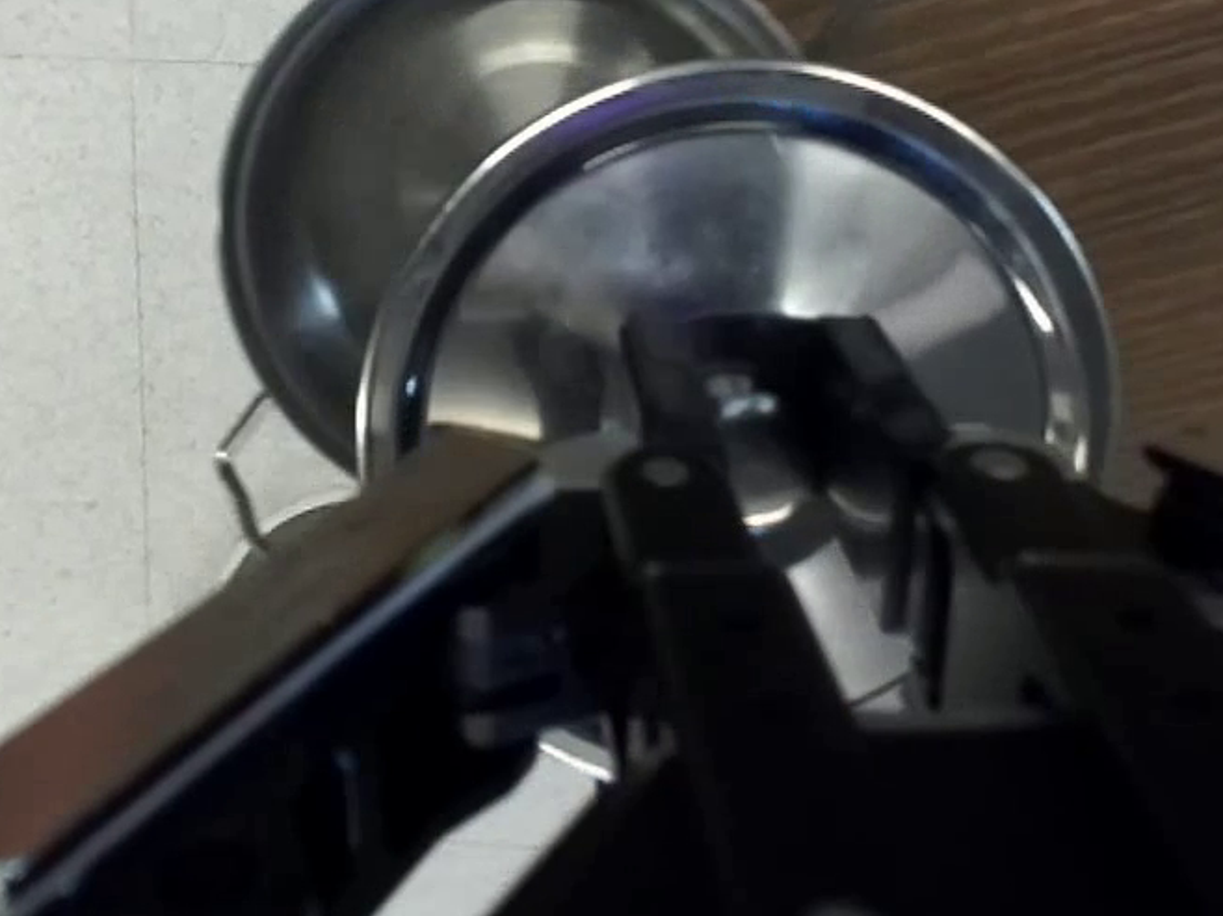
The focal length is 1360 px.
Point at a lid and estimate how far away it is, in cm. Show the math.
Pixel: (740, 186)
Edges: (400, 271), (1086, 266)
Size in the image = √((1086 - 400)² + (271 - 266)²) = 686 px
True size ≈ 9.3 cm
Distance = focal length × true size / size in the image = 1360 × 9.3 / 686 = 18.4 cm
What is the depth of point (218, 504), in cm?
104.6
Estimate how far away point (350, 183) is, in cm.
19.4
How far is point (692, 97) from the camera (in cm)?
18.3
